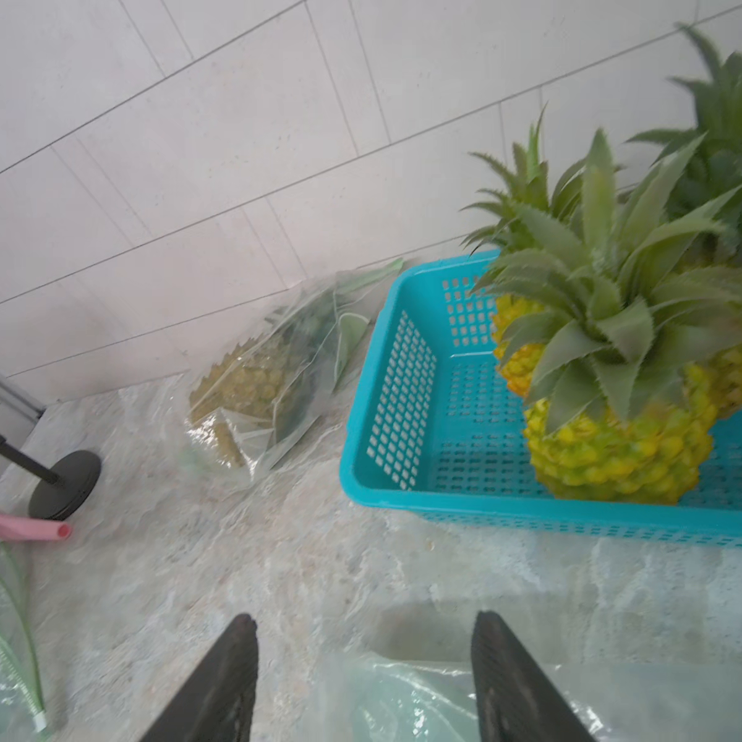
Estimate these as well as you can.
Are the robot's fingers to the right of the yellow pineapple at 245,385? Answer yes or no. Yes.
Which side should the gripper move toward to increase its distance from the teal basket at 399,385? Left.
